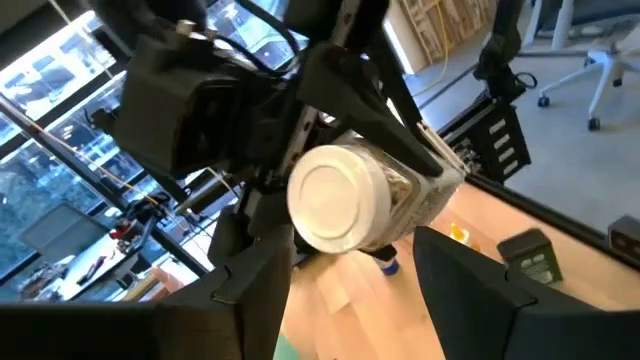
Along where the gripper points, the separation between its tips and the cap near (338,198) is three centimetres.
